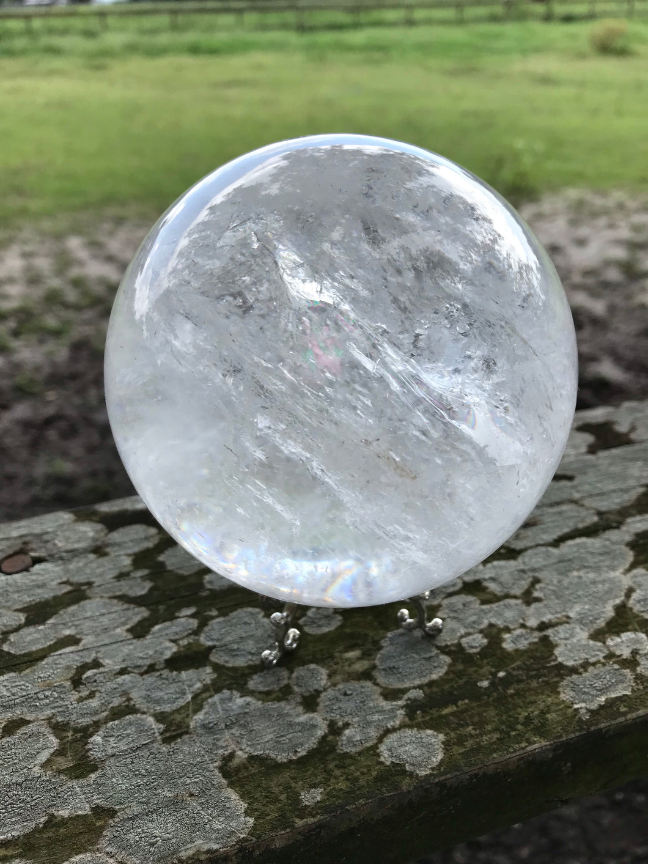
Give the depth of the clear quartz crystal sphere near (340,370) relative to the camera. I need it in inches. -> roughly 9.8 inches
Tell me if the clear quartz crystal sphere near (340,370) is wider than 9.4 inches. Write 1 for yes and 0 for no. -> 0
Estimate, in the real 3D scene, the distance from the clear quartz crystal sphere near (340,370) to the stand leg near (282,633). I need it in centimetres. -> roughly 9.1 centimetres
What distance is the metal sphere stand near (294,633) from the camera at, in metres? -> roughly 0.311 metres
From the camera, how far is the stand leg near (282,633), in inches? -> roughly 12.1 inches
